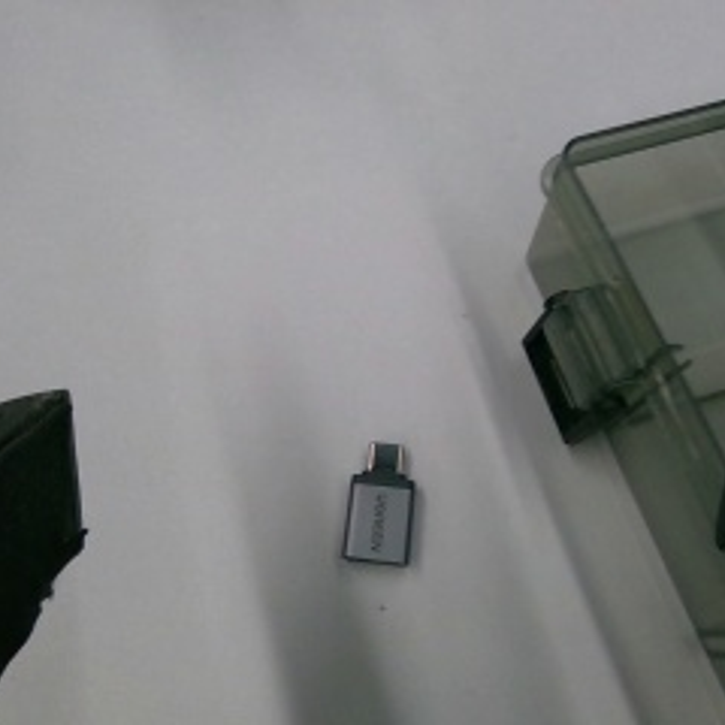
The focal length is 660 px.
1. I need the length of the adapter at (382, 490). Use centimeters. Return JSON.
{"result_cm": 2.6}
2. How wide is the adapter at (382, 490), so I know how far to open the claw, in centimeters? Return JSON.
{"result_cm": 1.3}
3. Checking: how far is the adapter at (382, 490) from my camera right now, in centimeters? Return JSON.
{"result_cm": 14.5}
